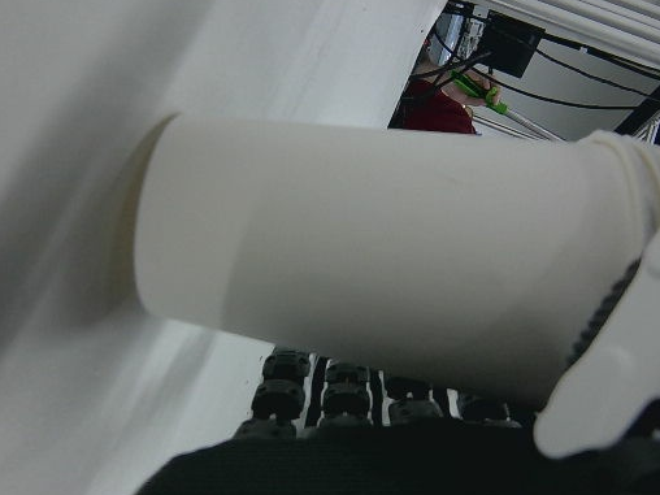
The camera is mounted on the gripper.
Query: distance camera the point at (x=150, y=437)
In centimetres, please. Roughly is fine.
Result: Maybe 24 cm.
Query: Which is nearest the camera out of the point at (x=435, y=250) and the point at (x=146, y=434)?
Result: Looks like the point at (x=435, y=250).
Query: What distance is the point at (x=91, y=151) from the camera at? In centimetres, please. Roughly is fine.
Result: Maybe 13 cm.
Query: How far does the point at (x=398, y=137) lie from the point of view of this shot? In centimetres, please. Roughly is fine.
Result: Estimated at 15 cm.
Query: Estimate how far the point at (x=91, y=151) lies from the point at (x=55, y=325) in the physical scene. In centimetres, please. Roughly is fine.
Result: I get 4 cm.
